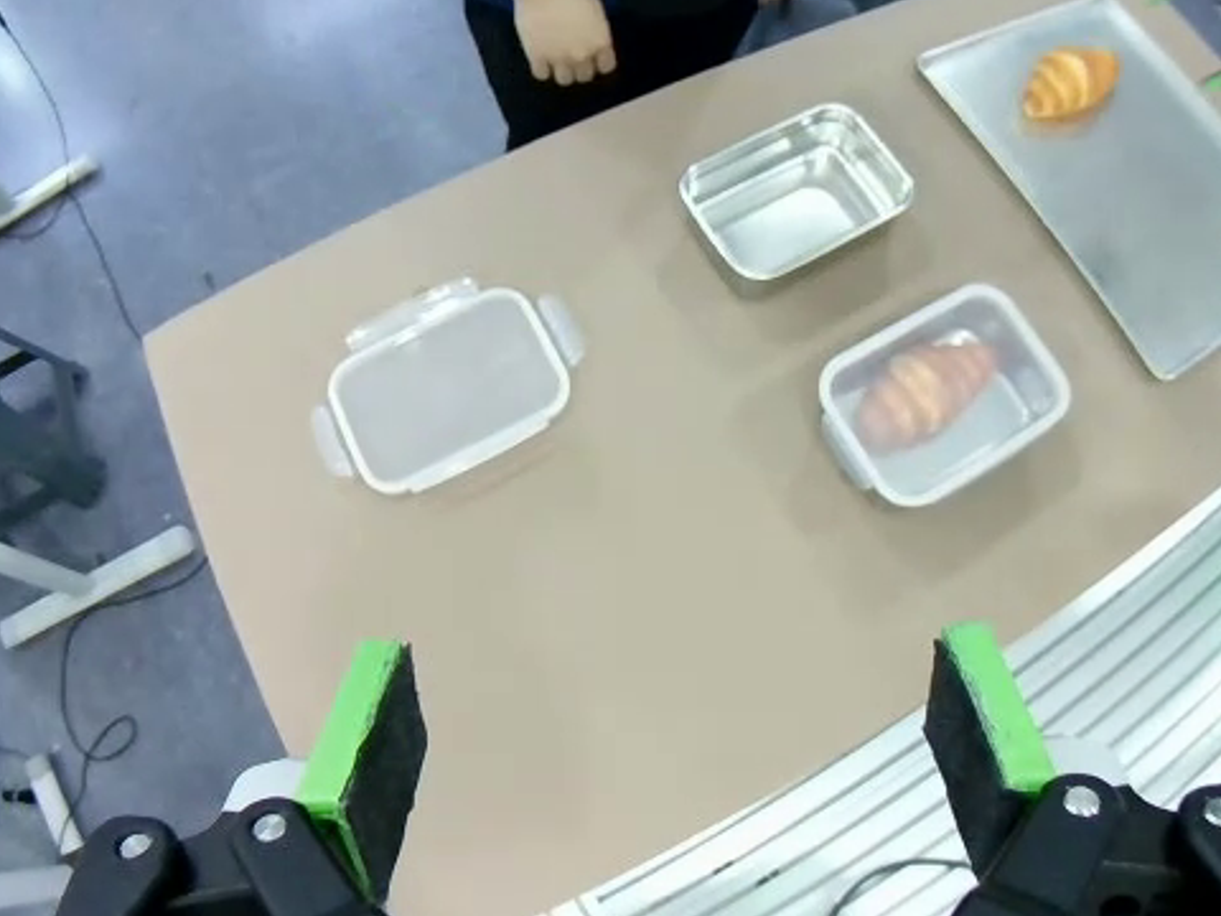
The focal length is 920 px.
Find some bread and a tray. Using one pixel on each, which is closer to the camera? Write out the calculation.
Bread: pixel (927, 385), depth ≈ 72.0 cm
Tray: pixel (1148, 189), depth ≈ 85.0 cm
Depths: 72.0 < 85.0
Closer: bread
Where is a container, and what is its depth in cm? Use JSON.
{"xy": [1023, 400], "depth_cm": 75.1}
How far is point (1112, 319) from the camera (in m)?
0.796
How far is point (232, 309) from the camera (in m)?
0.771
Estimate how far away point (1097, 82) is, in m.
0.850
